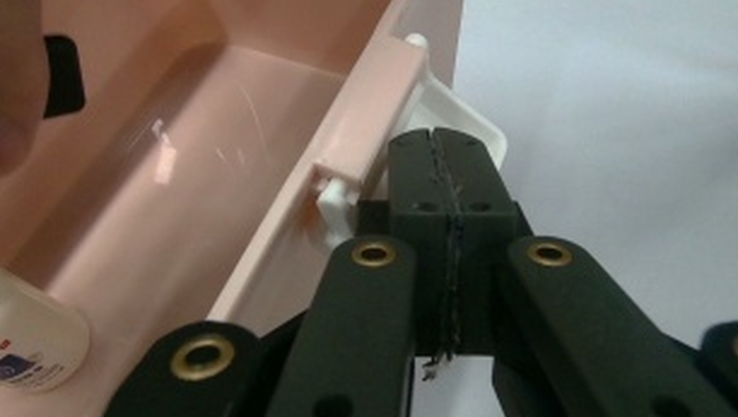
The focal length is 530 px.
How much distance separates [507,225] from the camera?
0.08 meters

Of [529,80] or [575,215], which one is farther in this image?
[529,80]

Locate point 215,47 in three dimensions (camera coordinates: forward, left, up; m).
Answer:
(0.276, 0.080, 0.085)

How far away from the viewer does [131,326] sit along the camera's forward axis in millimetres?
209

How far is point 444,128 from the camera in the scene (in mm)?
101

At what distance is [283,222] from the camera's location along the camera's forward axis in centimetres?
7.8

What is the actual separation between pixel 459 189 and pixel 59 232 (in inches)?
8.14

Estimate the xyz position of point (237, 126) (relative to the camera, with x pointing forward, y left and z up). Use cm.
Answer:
(25.1, 6.2, 3.9)

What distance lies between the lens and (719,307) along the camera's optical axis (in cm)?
19.7

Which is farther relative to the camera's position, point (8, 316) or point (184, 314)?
point (184, 314)

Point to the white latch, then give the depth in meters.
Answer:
(478,131), 0.107 meters

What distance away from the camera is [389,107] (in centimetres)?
8.5

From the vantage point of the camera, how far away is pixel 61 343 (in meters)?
0.19

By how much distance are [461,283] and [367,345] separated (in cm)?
2.8

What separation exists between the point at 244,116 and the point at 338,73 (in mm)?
51

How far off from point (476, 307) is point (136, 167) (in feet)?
0.67

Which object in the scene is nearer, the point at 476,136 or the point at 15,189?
the point at 476,136

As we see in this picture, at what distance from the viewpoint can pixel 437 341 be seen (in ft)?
0.27
